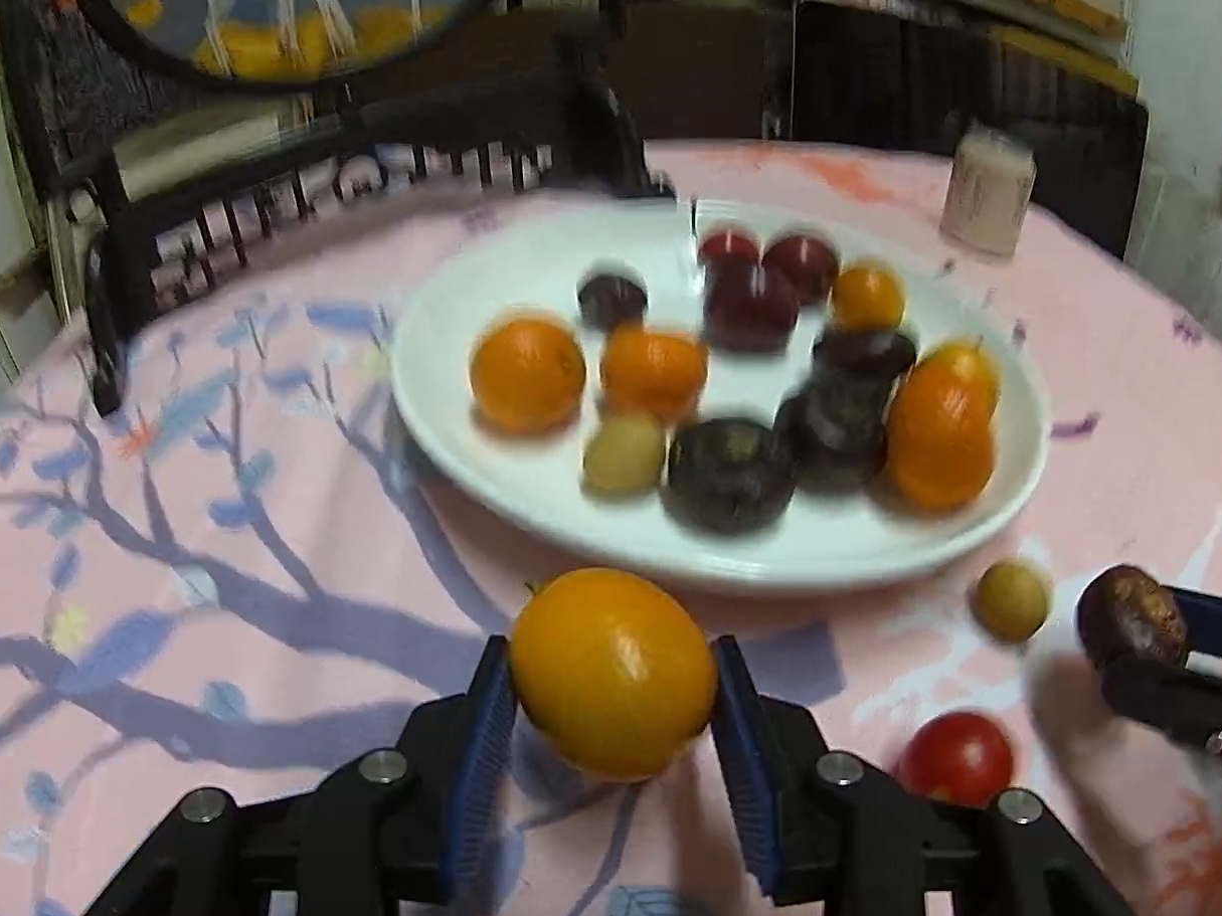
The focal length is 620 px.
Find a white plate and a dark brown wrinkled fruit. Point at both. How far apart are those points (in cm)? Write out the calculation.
White plate: pixel (851, 542), depth ≈ 18.2 cm
Dark brown wrinkled fruit: pixel (728, 475), depth ≈ 17.4 cm
Gap across the image ≈ 4.6 cm
Depth gap = 18.2 - 17.4 = 0.8 cm
Straight-line distance = sqrt(gap across the image^2 + depth gap^2) = sqrt(4.6^2 + 0.8^2) = 4.7 cm
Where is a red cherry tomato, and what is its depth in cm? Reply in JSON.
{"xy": [957, 760], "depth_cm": 11.6}
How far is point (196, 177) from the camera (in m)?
0.274
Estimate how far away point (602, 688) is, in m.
0.098
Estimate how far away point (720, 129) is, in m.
0.993
